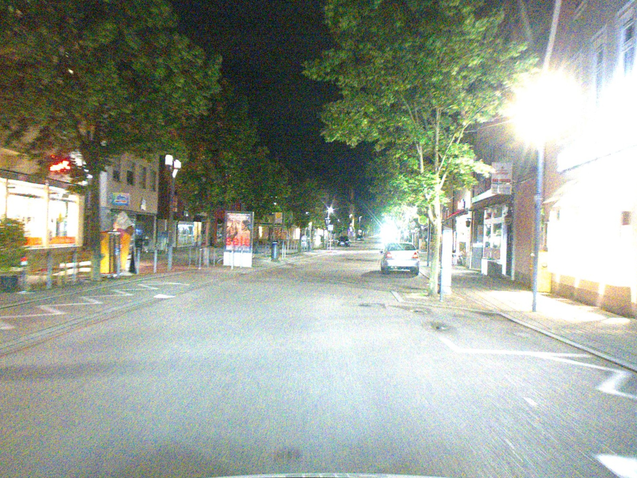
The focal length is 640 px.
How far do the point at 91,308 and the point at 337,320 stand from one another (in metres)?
4.95

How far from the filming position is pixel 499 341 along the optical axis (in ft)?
34.0

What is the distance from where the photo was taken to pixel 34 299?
13.8 metres

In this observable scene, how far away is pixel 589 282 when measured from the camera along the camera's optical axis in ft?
55.3

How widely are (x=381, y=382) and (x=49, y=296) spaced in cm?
982

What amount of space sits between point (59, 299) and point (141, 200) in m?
28.1

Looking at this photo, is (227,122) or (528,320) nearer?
(528,320)

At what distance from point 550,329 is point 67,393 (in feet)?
28.4

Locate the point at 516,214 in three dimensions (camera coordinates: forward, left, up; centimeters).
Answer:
(2654, -813, 96)

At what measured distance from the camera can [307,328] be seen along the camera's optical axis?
435 inches

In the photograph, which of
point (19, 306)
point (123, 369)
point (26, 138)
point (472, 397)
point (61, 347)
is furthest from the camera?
point (26, 138)

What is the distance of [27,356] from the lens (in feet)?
25.5

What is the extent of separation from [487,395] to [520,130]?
71.4ft

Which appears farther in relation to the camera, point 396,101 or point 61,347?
point 396,101

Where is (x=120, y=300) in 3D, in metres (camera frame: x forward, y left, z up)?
(14.48, 4.49, -1.32)

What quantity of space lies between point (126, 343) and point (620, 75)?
12512 millimetres

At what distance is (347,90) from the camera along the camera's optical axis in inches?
637

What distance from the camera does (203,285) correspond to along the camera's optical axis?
2001cm

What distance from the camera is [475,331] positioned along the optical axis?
1140 centimetres

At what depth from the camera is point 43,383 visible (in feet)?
21.2

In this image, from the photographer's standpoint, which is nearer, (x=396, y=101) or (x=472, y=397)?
(x=472, y=397)

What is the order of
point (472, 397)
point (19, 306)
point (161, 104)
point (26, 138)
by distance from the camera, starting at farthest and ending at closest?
point (26, 138)
point (161, 104)
point (19, 306)
point (472, 397)

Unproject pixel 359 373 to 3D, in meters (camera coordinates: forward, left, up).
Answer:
(7.41, -0.47, -1.48)
